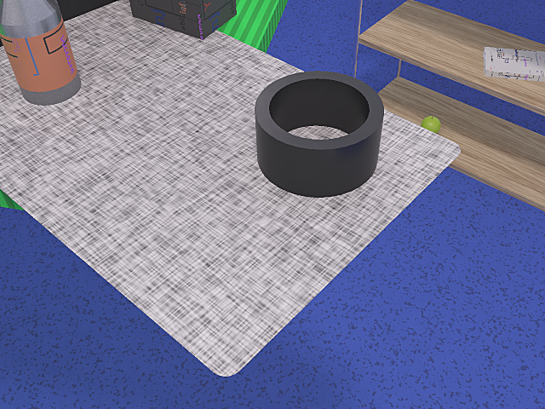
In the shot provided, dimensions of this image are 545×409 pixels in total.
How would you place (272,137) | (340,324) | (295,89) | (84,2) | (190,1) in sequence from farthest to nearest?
(340,324) > (84,2) > (190,1) > (295,89) > (272,137)

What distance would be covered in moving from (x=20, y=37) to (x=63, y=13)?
6.44 inches

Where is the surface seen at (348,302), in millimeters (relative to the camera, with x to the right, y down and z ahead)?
(191, 247, 1523)

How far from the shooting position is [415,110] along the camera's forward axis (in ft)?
6.680

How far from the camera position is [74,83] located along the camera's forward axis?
1.822ft

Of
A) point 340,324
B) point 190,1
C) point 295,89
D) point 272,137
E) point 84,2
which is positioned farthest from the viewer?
point 340,324

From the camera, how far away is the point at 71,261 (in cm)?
163.7

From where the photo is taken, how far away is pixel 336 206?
0.454m

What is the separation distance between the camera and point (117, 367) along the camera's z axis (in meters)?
1.412

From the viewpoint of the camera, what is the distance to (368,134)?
437mm

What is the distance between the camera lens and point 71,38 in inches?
24.81

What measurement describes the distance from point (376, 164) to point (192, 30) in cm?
26.0

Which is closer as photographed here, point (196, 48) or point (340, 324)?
point (196, 48)

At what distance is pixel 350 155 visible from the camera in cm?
43.6

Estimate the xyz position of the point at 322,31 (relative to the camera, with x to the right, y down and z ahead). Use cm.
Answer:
(20.0, -69.1, 243.2)

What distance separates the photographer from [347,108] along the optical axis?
49.6cm

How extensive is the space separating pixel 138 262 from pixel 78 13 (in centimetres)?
36.5

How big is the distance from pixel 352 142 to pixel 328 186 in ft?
0.132

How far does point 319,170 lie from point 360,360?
1.058m

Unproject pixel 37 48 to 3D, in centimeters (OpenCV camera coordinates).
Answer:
(-19.7, -13.1, 51.1)

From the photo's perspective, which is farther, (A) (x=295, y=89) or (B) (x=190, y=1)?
(B) (x=190, y=1)

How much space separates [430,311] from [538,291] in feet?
0.942

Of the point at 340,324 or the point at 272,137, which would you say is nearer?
the point at 272,137
